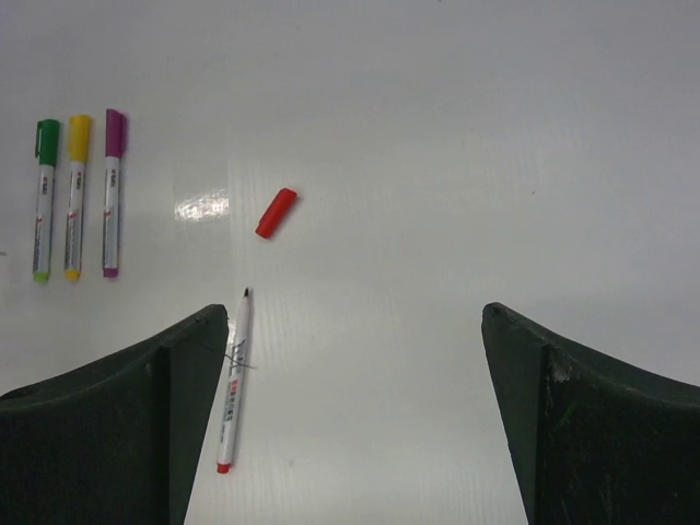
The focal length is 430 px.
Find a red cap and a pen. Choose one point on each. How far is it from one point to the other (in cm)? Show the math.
Red cap: pixel (280, 205), depth ≈ 31.9 cm
Pen: pixel (47, 128), depth ≈ 36.4 cm
Gap across the image ≈ 22.1 cm
Depth gap = 36.4 - 31.9 = 4.5 cm
Total distance = √(gap across the image² + depth gap²) = √(22.1² + 4.5²) = 22.6 cm
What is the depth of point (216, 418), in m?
0.320
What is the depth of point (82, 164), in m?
0.359
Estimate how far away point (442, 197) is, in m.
0.306
